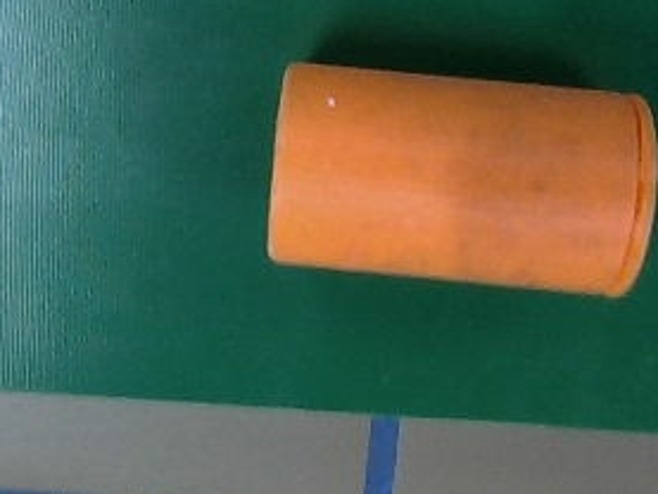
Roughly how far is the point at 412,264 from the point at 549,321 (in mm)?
58

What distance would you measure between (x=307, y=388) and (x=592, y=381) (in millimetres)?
74

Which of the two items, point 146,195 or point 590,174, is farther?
point 146,195

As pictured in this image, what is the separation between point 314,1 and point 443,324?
89 millimetres

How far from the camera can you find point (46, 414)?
15.09 inches

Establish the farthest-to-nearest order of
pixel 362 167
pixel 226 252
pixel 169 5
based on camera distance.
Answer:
pixel 226 252
pixel 169 5
pixel 362 167

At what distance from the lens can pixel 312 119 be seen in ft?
0.774

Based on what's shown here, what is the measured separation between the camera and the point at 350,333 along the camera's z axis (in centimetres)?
28.7

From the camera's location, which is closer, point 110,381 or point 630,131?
point 630,131

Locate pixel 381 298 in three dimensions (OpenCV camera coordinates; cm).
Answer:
(1.3, 1.3, 28.4)

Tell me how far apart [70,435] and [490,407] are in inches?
6.46

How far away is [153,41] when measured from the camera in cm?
26.0

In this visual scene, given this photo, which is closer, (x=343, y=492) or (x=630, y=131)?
(x=630, y=131)

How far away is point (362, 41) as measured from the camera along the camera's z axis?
26.1 cm

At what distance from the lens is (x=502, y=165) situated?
23.6 cm

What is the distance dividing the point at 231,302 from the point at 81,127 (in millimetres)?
58

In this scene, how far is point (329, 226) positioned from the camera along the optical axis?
9.38 inches

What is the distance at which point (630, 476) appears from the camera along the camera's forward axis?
0.387 meters

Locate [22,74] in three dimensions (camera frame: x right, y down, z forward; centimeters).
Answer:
(-7.4, -4.2, 26.4)

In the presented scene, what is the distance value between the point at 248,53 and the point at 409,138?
0.050 meters

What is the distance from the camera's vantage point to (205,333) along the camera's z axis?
28.7 cm

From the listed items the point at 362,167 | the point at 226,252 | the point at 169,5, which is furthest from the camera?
the point at 226,252

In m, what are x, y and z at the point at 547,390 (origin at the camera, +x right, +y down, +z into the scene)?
(0.057, 0.038, 0.292)
